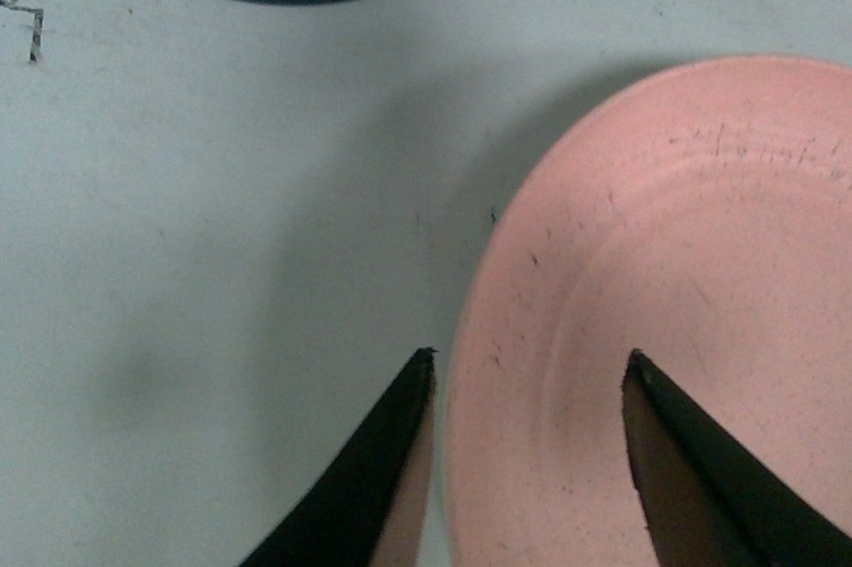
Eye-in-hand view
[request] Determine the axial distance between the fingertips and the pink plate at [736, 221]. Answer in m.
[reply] The axial distance from the jaws to the pink plate at [736, 221] is 0.097 m.
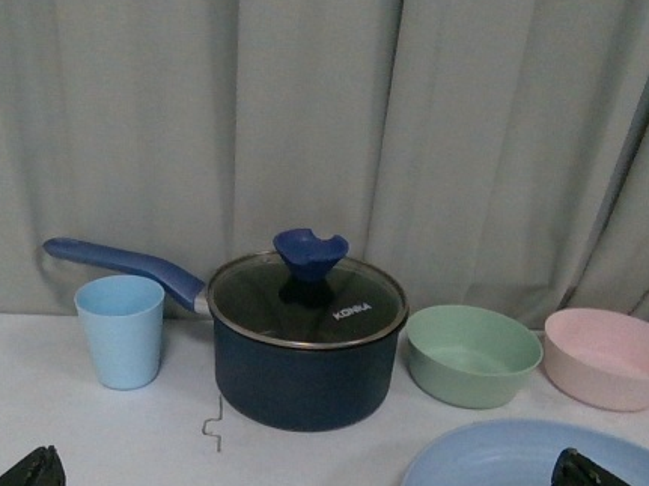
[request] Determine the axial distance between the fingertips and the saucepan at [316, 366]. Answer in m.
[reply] The axial distance from the jaws to the saucepan at [316, 366] is 0.304 m.
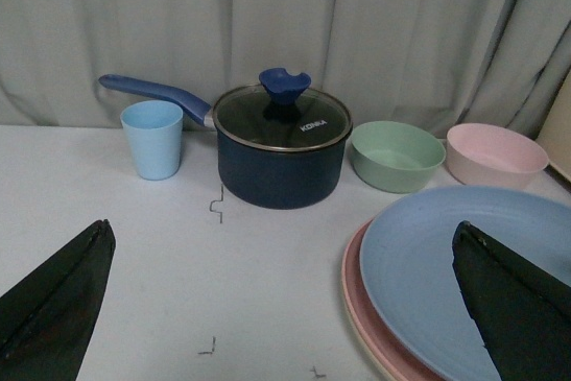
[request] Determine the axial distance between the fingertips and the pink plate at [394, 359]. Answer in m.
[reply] The axial distance from the jaws to the pink plate at [394, 359] is 0.112 m.
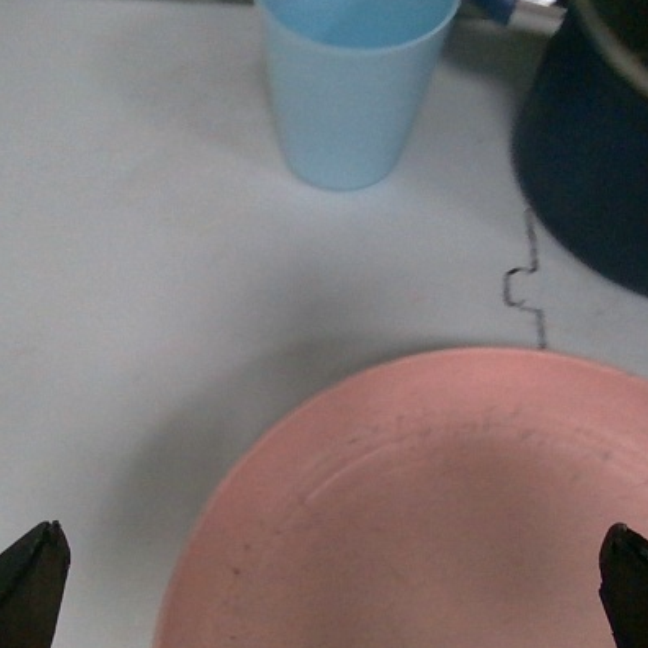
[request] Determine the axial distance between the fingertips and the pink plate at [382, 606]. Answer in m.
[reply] The axial distance from the jaws to the pink plate at [382, 606] is 0.078 m.
